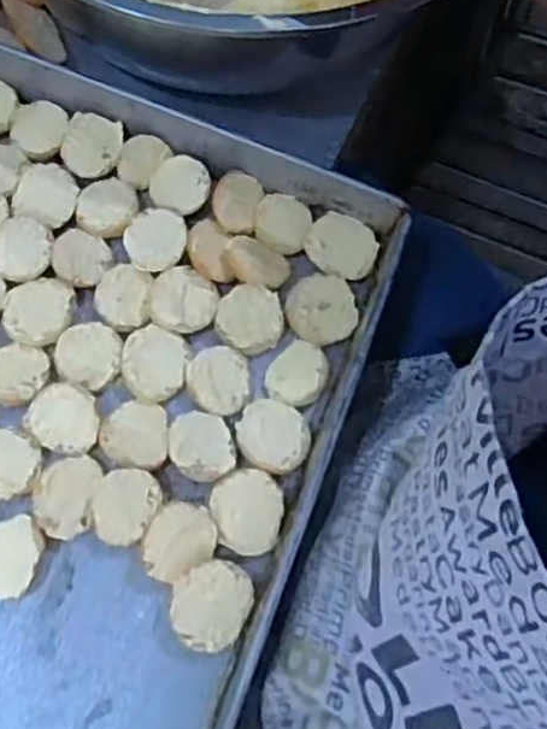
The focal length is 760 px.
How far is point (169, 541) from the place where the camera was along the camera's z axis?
0.428 metres

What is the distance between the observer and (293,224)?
19.38 inches

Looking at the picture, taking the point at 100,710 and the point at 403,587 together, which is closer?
the point at 403,587

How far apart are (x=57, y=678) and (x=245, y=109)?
1.206ft

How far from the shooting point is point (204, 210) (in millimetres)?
491

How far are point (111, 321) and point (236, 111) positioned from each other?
0.601 feet

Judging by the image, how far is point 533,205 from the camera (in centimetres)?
85.8

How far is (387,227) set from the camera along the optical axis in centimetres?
49.7

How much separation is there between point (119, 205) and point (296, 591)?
0.809 ft

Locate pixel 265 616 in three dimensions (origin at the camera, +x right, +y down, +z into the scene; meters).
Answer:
(-0.006, 0.114, 0.399)

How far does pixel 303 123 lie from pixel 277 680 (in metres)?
0.347

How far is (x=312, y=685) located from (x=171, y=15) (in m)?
0.342

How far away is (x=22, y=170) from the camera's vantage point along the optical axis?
0.481 metres

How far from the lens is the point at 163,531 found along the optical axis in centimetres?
42.7

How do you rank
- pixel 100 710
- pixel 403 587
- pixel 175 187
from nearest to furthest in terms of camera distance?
pixel 403 587 < pixel 100 710 < pixel 175 187

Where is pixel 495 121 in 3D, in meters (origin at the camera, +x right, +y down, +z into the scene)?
(0.213, -0.236, 0.726)

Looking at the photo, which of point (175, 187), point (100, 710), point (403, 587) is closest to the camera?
point (403, 587)

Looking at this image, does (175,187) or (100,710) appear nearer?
(100,710)

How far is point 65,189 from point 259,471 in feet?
0.699

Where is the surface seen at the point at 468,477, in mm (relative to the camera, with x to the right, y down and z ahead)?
(47, 25, 208)

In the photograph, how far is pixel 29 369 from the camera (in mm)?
453

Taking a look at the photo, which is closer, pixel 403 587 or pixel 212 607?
pixel 403 587

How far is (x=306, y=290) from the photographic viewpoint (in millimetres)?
481
